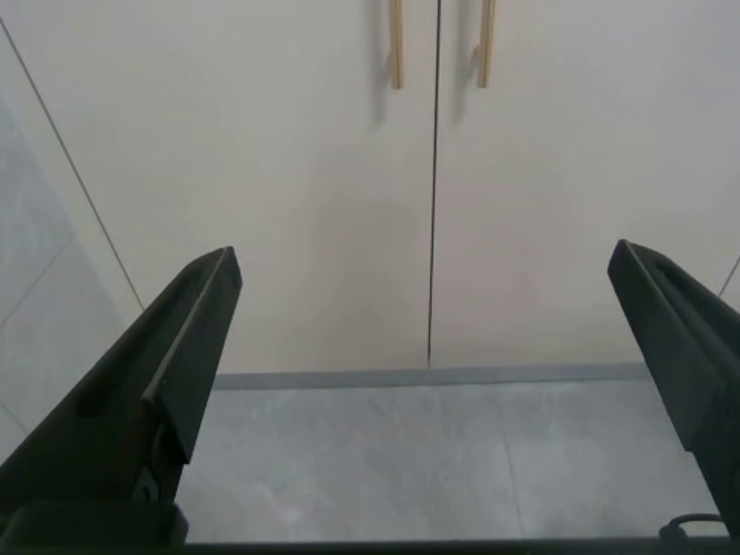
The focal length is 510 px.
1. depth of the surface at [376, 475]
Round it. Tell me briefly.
The surface at [376, 475] sits about 0.77 meters away.
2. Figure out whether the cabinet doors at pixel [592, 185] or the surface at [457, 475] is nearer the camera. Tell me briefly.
The cabinet doors at pixel [592, 185], I think.
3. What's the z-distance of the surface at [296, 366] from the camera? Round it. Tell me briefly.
The camera is 0.78 meters from the surface at [296, 366].
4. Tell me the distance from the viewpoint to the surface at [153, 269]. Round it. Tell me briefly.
About 0.64 meters.
